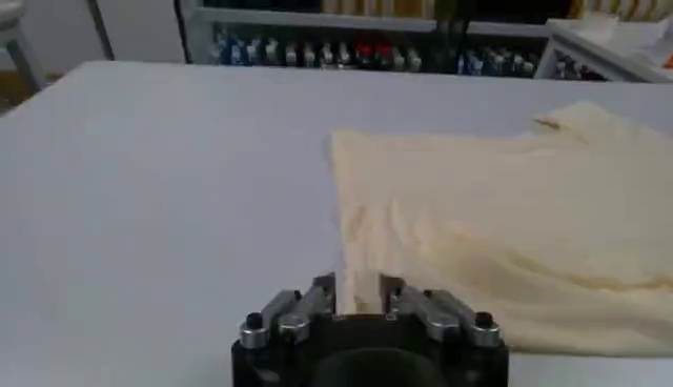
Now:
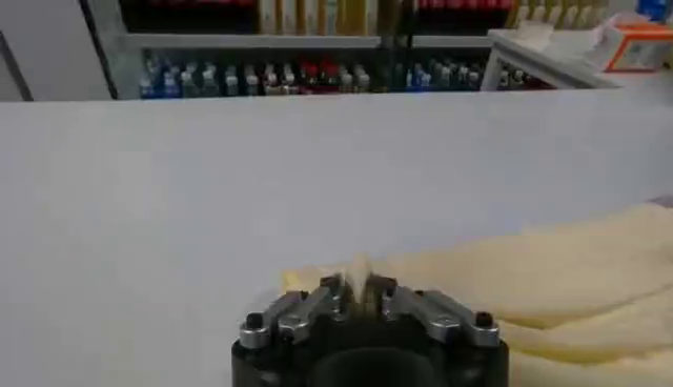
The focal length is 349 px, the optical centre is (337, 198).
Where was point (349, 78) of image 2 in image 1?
[401, 60]
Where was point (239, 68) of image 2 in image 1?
[299, 45]
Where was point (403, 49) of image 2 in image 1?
[458, 36]
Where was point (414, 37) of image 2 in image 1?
[471, 23]
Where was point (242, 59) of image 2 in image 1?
[302, 37]
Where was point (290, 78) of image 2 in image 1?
[345, 57]
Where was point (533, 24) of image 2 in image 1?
[597, 15]
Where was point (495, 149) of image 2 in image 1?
[528, 129]
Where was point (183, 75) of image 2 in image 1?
[248, 48]
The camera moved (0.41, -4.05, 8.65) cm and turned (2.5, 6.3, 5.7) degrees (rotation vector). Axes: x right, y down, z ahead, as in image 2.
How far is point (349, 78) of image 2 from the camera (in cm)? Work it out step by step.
Same point in image 1: (401, 60)
Lens distortion: small
Corrected for the turn = (401, 60) rotated by (-2.5, -6.3, -5.7) degrees = (348, 75)
Shift in y = 75 − 78 = -3 px, too small to triangulate
Depth by eye ≈ 134.8 cm
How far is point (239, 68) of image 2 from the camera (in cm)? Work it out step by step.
Same point in image 1: (299, 45)
Lens distortion: small
Corrected for the turn = (299, 45) rotated by (-2.5, -6.3, -5.7) degrees = (246, 66)
Shift in x = 246 − 239 = 7 px, too small to triangulate
Depth by eye ≈ 137.2 cm
